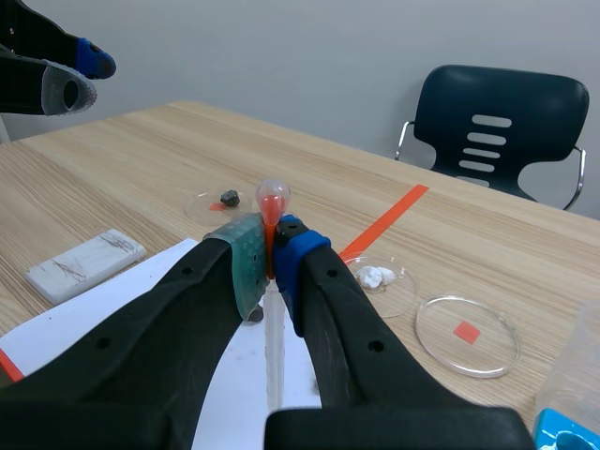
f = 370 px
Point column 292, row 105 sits 1205 millimeters from the camera.
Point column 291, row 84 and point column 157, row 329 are 1191 millimeters apart.
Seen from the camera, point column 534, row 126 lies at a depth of 1034 millimeters.
